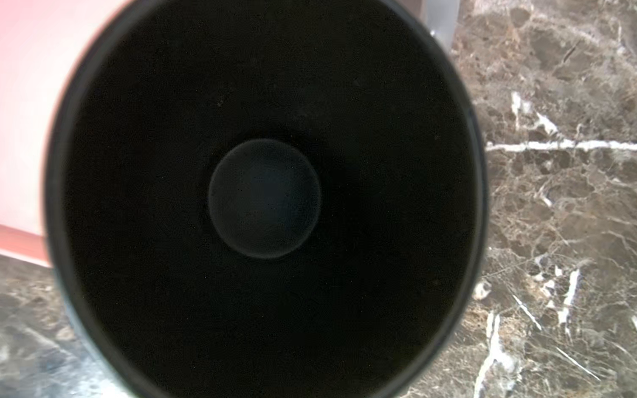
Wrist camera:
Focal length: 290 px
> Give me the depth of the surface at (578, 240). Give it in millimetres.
212 millimetres
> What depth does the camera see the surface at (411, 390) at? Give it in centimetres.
18.9 centimetres
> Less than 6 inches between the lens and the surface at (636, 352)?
nope
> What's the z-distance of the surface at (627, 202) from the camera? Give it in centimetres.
22.0 centimetres
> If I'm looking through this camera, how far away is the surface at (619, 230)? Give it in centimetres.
21.7 centimetres
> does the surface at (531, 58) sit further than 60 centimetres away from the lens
nope
